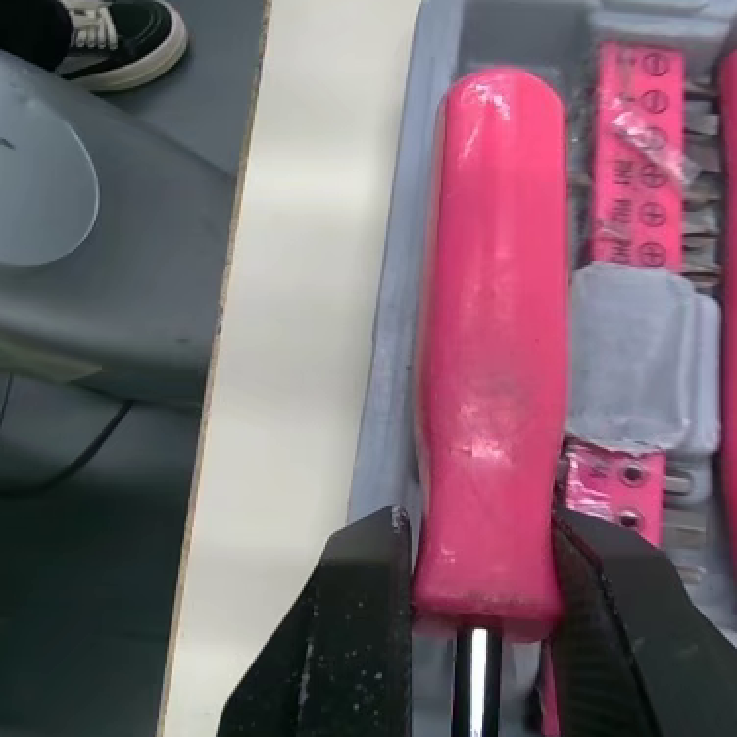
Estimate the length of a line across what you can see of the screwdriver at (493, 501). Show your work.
Real size ≈ 1.5 cm
Endpoints: (423, 500), (551, 502)
Apparent size = √((551 - 423)² + (502 - 500)²) = 128 px
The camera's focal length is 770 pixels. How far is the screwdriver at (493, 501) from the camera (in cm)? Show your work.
Distance = focal length · real size / apparent size = 770 · 1.5 / 128 = 9.0 cm
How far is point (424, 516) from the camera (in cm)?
9.2
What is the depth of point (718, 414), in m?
0.13
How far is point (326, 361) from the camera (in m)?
0.14
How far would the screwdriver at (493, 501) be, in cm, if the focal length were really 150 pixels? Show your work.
Distance = focal length · real size / apparent size = 150 · 1.5 / 128 = 1.8 cm
